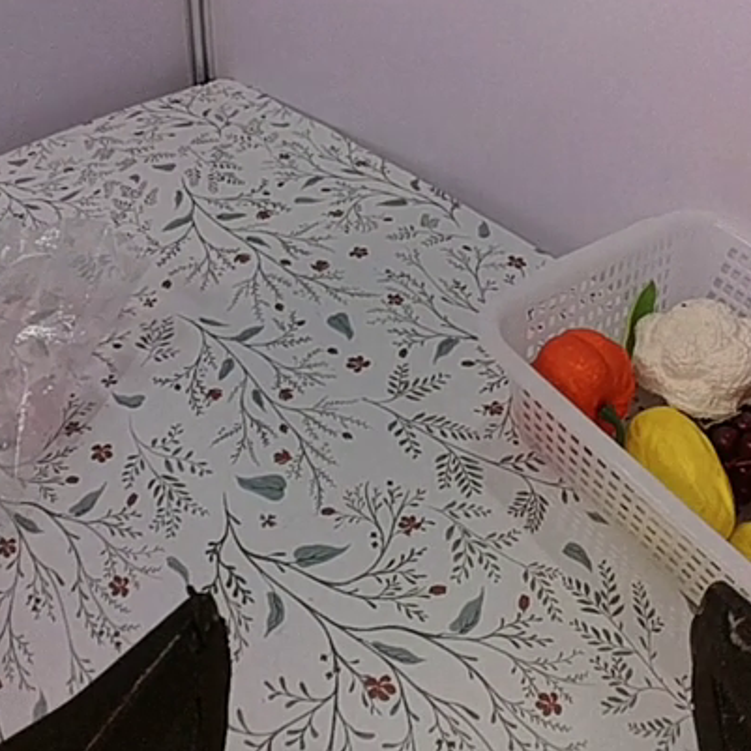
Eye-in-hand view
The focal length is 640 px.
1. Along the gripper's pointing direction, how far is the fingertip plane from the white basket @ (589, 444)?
18.3 centimetres or so.
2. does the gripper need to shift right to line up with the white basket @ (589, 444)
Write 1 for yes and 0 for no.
1
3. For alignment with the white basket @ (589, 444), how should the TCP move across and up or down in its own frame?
The gripper should go 6.8 centimetres right and 10.7 centimetres down.
